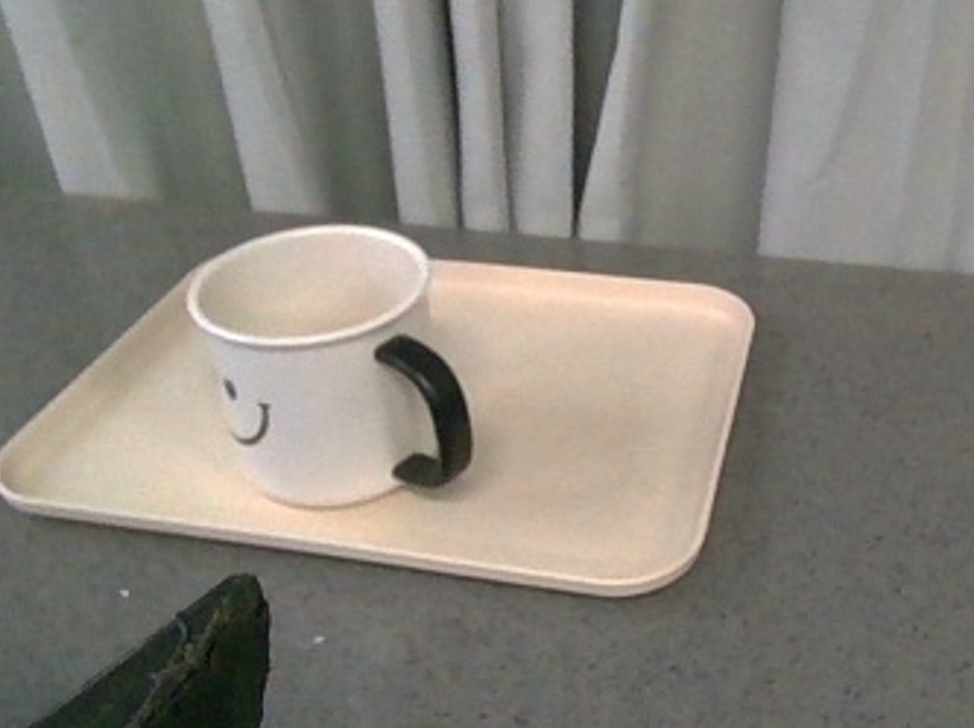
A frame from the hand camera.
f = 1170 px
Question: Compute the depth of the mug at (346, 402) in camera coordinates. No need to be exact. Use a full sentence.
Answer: The distance from the camera to the mug at (346, 402) comes out to 44 centimeters.

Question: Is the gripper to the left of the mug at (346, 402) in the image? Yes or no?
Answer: no

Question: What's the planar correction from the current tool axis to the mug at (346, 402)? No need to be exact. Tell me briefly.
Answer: The gripper should go 13 centimeters left and 17 centimeters down.

